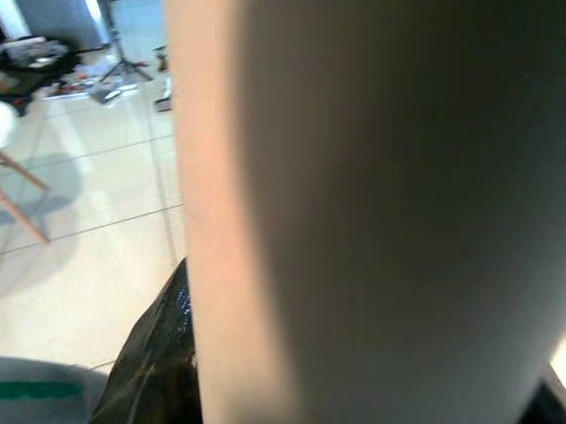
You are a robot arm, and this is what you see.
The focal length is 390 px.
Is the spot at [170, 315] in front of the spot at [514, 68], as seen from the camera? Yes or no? No
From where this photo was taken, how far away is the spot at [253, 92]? Estimated at 4.9cm.
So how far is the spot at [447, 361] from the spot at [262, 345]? About 2.8cm.
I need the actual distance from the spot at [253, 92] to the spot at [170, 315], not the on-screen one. Around 4.1cm, point to point.
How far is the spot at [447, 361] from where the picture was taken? Depth: 6.0cm.
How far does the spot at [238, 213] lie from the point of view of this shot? About 5.6cm.
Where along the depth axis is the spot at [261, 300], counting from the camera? 5.8cm or so.
